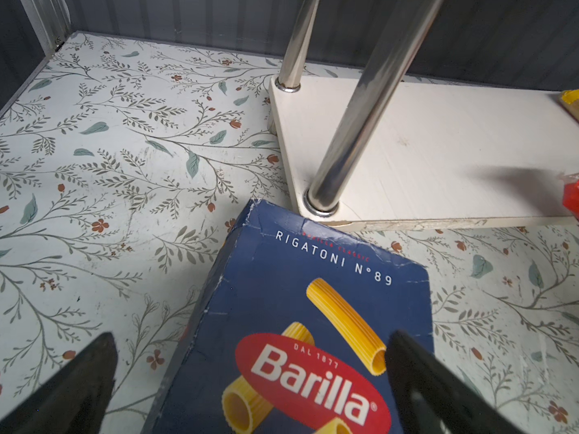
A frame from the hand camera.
fingers closest to the Barilla rigatoni box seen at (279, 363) or the chrome leg seen at (401, 38)	The Barilla rigatoni box
